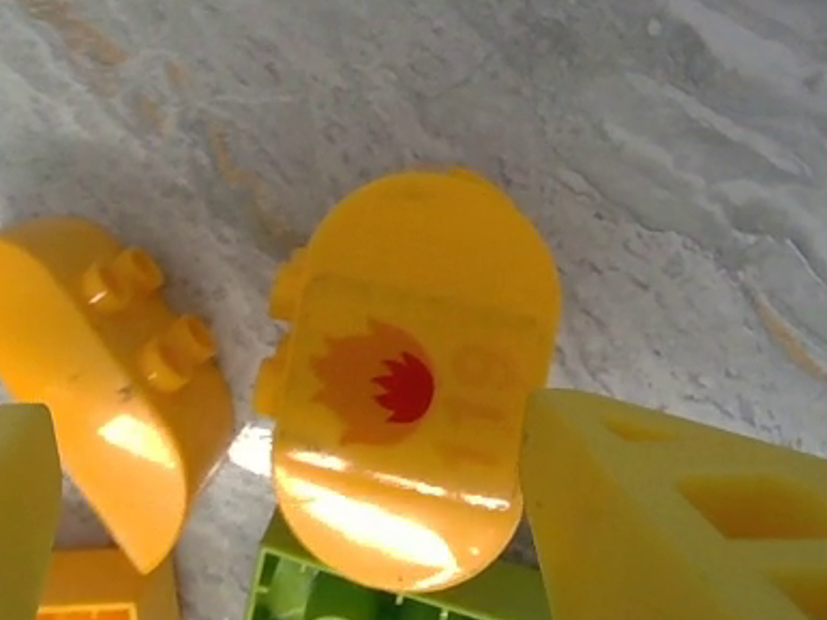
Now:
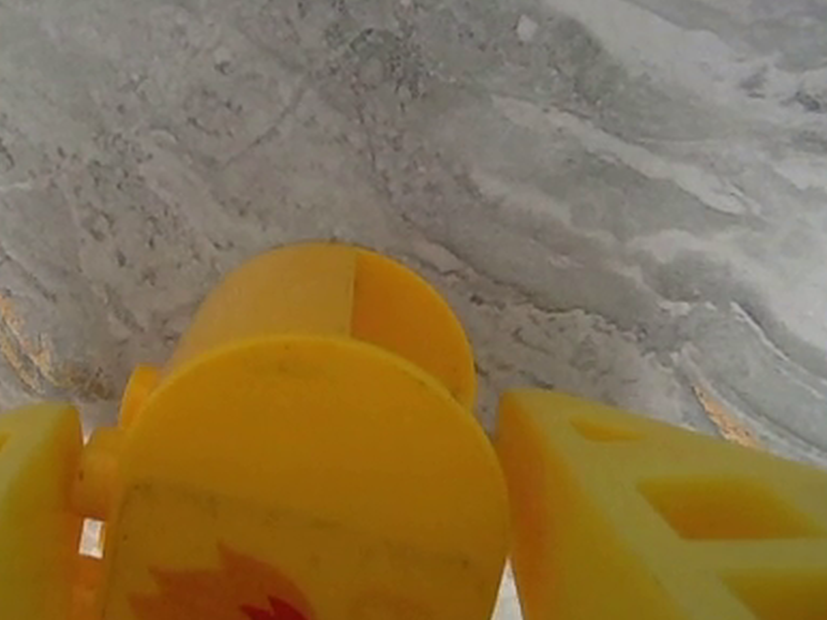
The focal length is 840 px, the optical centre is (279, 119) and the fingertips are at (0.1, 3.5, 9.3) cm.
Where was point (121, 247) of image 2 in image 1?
[347, 150]
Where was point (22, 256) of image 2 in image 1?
[273, 149]
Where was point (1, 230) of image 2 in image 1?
[261, 129]
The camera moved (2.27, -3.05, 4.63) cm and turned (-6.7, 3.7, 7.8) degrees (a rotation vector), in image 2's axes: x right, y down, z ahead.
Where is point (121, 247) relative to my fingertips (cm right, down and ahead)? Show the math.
Match in image 1: (347, 150)
Lens distortion: small
Without the rotation = (347, 150) rotated by (6.7, -3.7, -7.8) degrees = (290, 46)
Parallax in y = 46 - 247 = -201 px
Pixels from centre = 46 - 119 = -73 px
Depth = (focal length * move down - pixels from centre * move ahead) / parallax = (840 * (-3.05) - (-73) * 4.63) / (-201) = (-2562 - (-337.99)) / (-201) = -2224.01 / (-201) = 11.1 cm
Right of the camera = (x - centre x) * depth / focal length = (121 - 279) * 11.1 / 840 = -2.1 cm
Down from the camera = (y - centre y) * depth / focal length = (247 - 119) * 11.1 / 840 = 1.7 cm
From the fingertips = (right, down, depth) - fingertips = (-2.1, 1.7, 11.1) - (0.1, 3.5, 9.3) = (-2.2, -1.8, 1.8) cm
Between the fingers? no
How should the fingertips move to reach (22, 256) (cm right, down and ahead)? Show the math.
Match in image 1: (273, 149)
Lens distortion: small
Without the rotation = (273, 149) rotated by (6.7, -3.7, -7.8) degrees = (216, 55)
Parallax in y = 55 - 256 = -201 px
Pixels from centre = 55 - 119 = -64 px
Depth = (focal length * move down - pixels from centre * move ahead) / parallax = (840 * (-3.05) - (-64) * 4.63) / (-201) = (-2562 - (-296.32)) / (-201) = -2265.68 / (-201) = 11.3 cm
Right of the camera = (x - centre x) * depth / focal length = (22 - 279) * 11.3 / 840 = -3.5 cm
Down from the camera = (y - centre y) * depth / focal length = (256 - 119) * 11.3 / 840 = 1.8 cm
From the fingertips = (right, down, depth) - fingertips = (-3.5, 1.8, 11.3) - (0.1, 3.5, 9.3) = (-3.6, -1.7, 2.0) cm
Between the fingers? no
